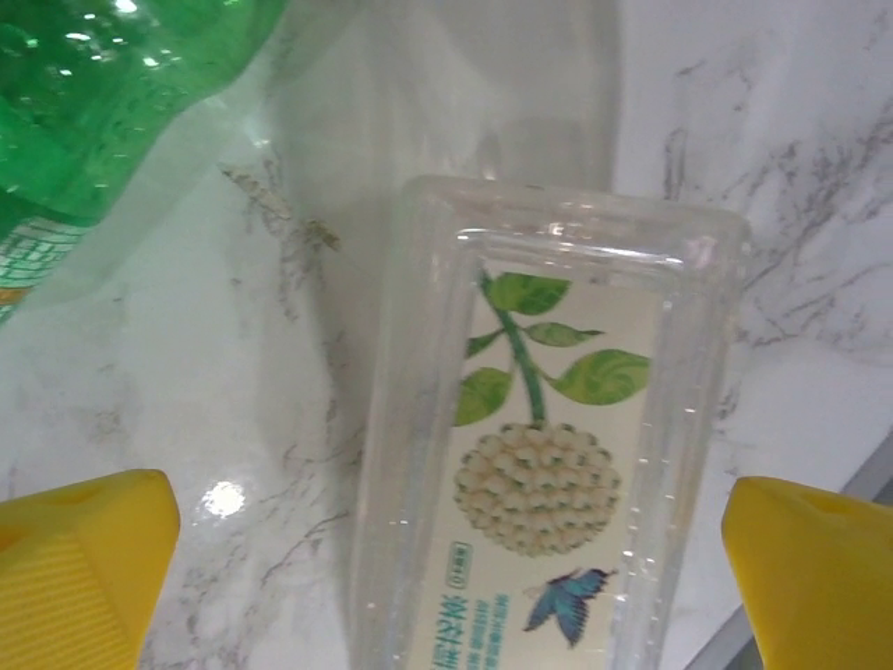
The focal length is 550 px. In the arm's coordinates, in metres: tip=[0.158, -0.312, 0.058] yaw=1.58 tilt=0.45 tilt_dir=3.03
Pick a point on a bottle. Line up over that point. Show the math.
Bottle: at (98, 73)
Where the gripper would land: (450, 502)
Error right in the picture ≈ -0.062 m
Error up in the picture ≈ 0.075 m
Picture right, in the arm's axes = (cos(yaw), sin(yaw)) = (cos(1.58), sin(1.58)) = (-0.009, 1.000)
Picture up, in the arm's axes = (-sin(yaw), cos(yaw)) = (-1.000, -0.009)
Move = error right × picture right + error up × picture up = -0.062 × (-0.009, 1.000) + 0.075 × (-1.000, -0.009) = (-0.074, -0.063) m
Goal = tip + move = (0.158, -0.312) + (-0.074, -0.063) = (0.084, -0.375) m
Length of the move = √((-0.074)² + (-0.063)²) = 0.097 m
Lined up already (within 0.02 m)? 0.097 ≥ 0.02, so no
